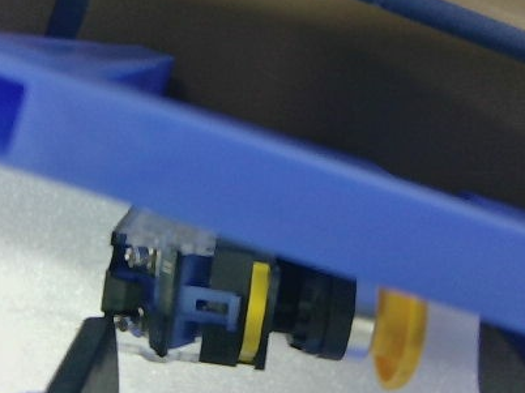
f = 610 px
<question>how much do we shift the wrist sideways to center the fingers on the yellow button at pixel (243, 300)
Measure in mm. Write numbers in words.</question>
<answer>left thirteen millimetres</answer>
